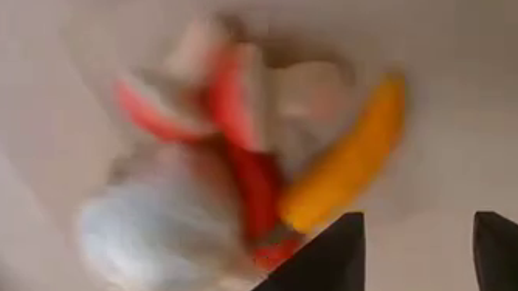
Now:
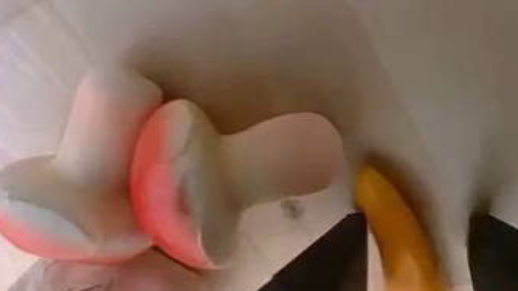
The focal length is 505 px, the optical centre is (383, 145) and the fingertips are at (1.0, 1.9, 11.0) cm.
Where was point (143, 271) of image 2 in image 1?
[209, 152]
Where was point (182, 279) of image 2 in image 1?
[233, 158]
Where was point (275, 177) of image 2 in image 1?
[301, 99]
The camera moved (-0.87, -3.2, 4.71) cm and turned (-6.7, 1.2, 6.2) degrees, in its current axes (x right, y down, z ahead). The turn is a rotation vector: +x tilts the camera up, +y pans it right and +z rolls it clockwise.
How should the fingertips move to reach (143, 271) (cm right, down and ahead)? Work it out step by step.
Match in image 1: (209, 152)
Lens distortion: small
Without the rotation = (209, 152) rotated by (6.7, -1.2, -6.2) degrees = (195, 112)
Parallax in y = 112 - 271 = -159 px
Pixels from centre = 112 - 145 = -33 px
Depth = (focal length × move down - pixels from centre × move ahead) / parallax = (505 × (-3.2) - (-33) × 4.71) / (-159) = (-1616 - (-155.43)) / (-159) = -1460.57 / (-159) = 9.2 cm
Right of the camera = (x - centre x) × depth / focal length = (143 - 383) × 9.2 / 505 = -4.4 cm
Down from the camera = (y - centre y) × depth / focal length = (271 - 145) × 9.2 / 505 = 2.3 cm
From the fingertips = (right, down, depth) - fingertips = (-4.4, 2.3, 9.2) - (1.0, 1.9, 11.0) = (-5.4, 0.4, -1.8) cm
Between the fingers? no
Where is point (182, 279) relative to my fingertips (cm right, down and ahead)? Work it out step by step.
Match in image 1: (233, 158)
Lens distortion: small
Without the rotation = (233, 158) rotated by (6.7, -1.2, -6.2) degrees = (220, 116)
Parallax in y = 116 - 279 = -163 px
Pixels from centre = 116 - 145 = -29 px
Depth = (focal length × move down - pixels from centre × move ahead) / parallax = (505 × (-3.2) - (-29) × 4.71) / (-163) = (-1616 - (-136.59)) / (-163) = -1479.41 / (-163) = 9.1 cm
Right of the camera = (x - centre x) × depth / focal length = (182 - 383) × 9.1 / 505 = -3.6 cm
Down from the camera = (y - centre y) × depth / focal length = (279 - 145) × 9.1 / 505 = 2.4 cm
From the fingertips = (right, down, depth) - fingertips = (-3.6, 2.4, 9.1) - (1.0, 1.9, 11.0) = (-4.6, 0.5, -1.9) cm
Between the fingers? maybe
